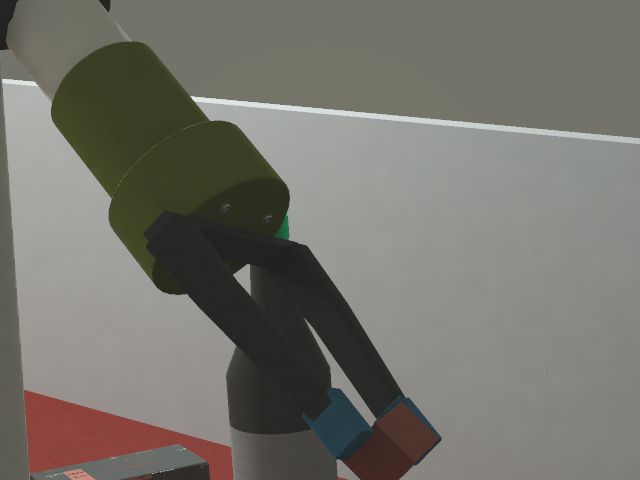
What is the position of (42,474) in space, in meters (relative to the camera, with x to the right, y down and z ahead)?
(-0.223, 0.188, 1.735)

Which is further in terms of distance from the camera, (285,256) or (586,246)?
(586,246)

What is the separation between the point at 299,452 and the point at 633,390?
0.894ft

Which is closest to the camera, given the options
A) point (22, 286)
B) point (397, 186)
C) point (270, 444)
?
point (270, 444)

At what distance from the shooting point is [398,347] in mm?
1828

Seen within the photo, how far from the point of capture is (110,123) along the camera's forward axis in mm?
933

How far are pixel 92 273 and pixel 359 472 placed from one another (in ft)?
4.299

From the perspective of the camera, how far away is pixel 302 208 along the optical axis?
188.8 centimetres

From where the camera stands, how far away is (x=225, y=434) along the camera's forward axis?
2.031 m

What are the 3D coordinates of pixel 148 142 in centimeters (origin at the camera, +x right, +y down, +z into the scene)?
(-7.3, -4.2, 92.4)

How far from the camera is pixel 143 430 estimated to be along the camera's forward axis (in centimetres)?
210.0

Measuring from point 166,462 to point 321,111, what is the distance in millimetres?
335

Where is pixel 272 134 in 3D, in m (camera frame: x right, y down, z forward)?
(-0.042, -0.093, 1.899)

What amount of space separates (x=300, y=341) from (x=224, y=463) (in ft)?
1.512

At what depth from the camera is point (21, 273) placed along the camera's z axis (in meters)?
2.240

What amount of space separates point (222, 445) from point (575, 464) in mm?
446

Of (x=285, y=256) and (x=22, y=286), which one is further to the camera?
(x=22, y=286)

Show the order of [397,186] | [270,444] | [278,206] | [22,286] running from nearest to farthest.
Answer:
[278,206] → [270,444] → [397,186] → [22,286]

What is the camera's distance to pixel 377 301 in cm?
183.7

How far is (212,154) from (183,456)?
876 mm

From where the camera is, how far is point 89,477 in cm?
172.0

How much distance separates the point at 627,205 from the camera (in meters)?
1.610

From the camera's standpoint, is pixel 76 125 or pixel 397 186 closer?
pixel 76 125
